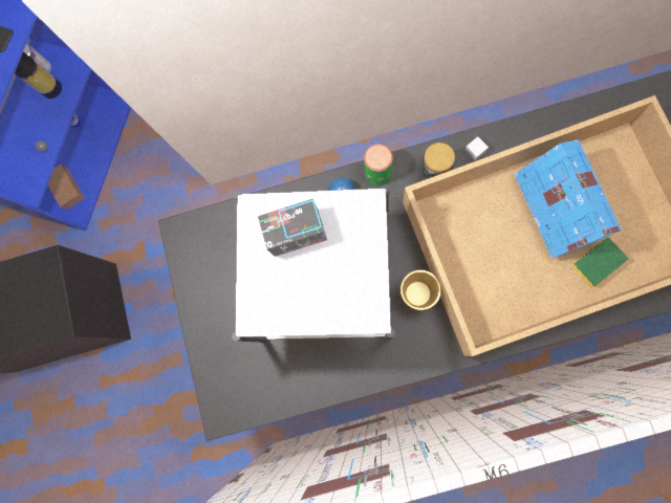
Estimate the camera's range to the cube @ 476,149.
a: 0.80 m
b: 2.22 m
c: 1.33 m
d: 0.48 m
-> c
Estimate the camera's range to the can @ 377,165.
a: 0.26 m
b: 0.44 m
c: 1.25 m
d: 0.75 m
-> c
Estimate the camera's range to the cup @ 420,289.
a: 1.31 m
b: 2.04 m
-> a
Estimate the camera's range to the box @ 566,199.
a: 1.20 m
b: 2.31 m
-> a
